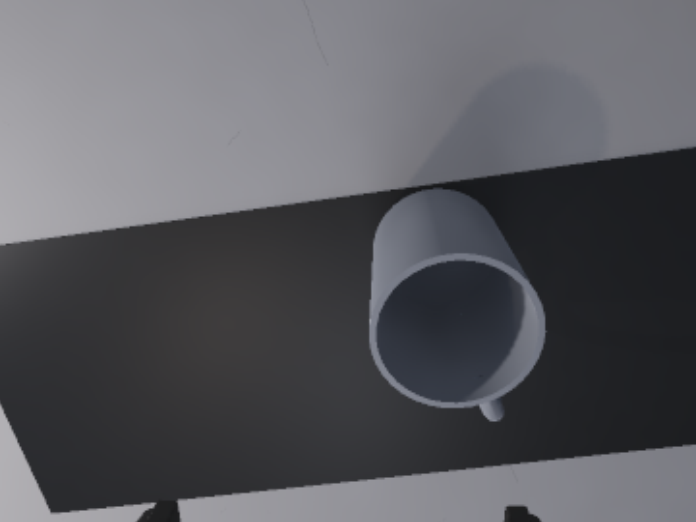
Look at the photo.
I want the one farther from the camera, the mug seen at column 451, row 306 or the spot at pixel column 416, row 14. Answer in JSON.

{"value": "mug seen at column 451, row 306"}

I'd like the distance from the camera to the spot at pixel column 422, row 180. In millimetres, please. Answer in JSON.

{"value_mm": 316}

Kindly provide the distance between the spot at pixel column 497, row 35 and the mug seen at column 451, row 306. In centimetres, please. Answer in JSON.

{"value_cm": 15.4}

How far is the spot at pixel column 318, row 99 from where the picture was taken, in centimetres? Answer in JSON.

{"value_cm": 30.2}

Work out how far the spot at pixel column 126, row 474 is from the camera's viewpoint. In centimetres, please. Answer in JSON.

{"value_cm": 40.9}

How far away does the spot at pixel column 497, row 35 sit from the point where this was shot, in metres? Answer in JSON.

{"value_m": 0.284}

